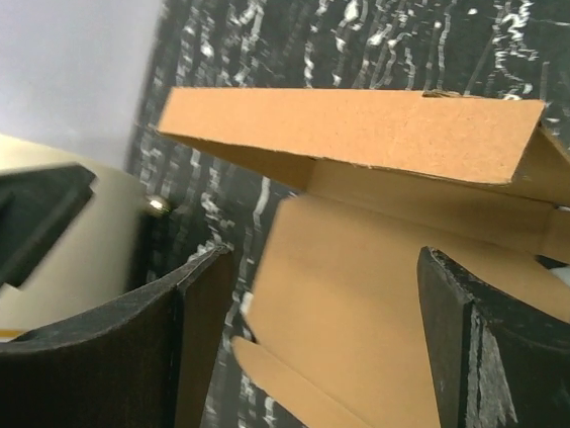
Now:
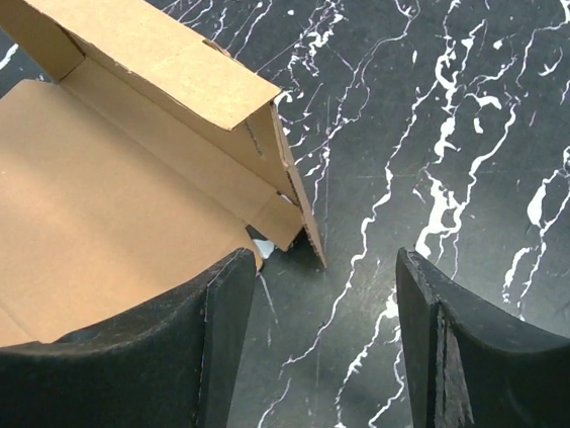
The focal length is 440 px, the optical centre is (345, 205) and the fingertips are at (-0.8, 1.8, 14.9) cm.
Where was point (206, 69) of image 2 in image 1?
[443, 123]
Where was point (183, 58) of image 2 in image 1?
[413, 125]
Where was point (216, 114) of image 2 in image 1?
[483, 170]
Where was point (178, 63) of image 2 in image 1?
[410, 133]
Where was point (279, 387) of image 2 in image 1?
out of view
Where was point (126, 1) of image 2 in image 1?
[334, 100]
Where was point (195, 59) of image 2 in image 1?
[425, 119]
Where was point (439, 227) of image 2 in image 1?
out of view
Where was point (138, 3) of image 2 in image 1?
[344, 95]
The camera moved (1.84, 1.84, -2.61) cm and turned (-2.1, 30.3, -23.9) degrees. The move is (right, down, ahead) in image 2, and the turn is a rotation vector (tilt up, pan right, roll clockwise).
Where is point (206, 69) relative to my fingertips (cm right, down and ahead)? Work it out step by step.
Same point in image 1: (443, 123)
Lens distortion: small
Without the rotation = (443, 123) rotated by (2.1, -30.3, 23.9) degrees = (241, 104)
Parallax in x = 241 − 206 = 35 px
Pixels from centre = 241 − 345 = -104 px
Depth = (focal length × move right − pixels from centre × move ahead) / parallax = (440 × 1.84 − (-104) × (-2.61)) / 35 = (809.6 − 271.44) / 35 = 538.16 / 35 = 15.4 cm
Right of the camera = (x − centre x) × depth / focal length = (206 − 345) × 15.4 / 440 = -4.9 cm
Down from the camera = (y − centre y) × depth / focal length = (69 − 205) × 15.4 / 440 = -4.8 cm
From the fingertips = (right, down, depth) − fingertips = (-4.9, -4.8, 15.4) − (-0.8, 1.8, 14.9) = (-4.1, -6.6, 0.5) cm
Between the fingers? no
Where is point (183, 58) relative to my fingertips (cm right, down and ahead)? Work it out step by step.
Same point in image 1: (413, 125)
Lens distortion: small
Without the rotation = (413, 125) rotated by (2.1, -30.3, 23.9) degrees = (212, 91)
Parallax in y = 91 − 58 = 33 px
Pixels from centre = 91 − 205 = -114 px
Depth = (focal length × move down − pixels from centre × move ahead) / parallax = (440 × 1.84 − (-114) × (-2.61)) / 33 = (809.6 − 297.54) / 33 = 512.06 / 33 = 15.5 cm
Right of the camera = (x − centre x) × depth / focal length = (183 − 345) × 15.5 / 440 = -5.7 cm
Down from the camera = (y − centre y) × depth / focal length = (58 − 205) × 15.5 / 440 = -5.2 cm
From the fingertips = (right, down, depth) − fingertips = (-5.7, -5.2, 15.5) − (-0.8, 1.8, 14.9) = (-4.9, -7.0, 0.6) cm
Between the fingers? no
